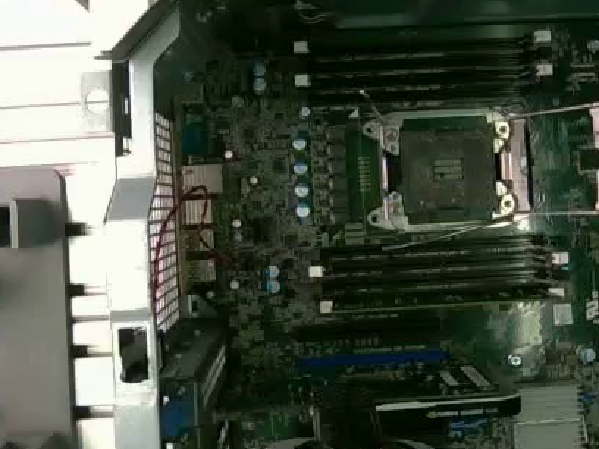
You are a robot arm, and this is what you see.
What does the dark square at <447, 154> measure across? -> I'd put it at 5.7 centimeters.
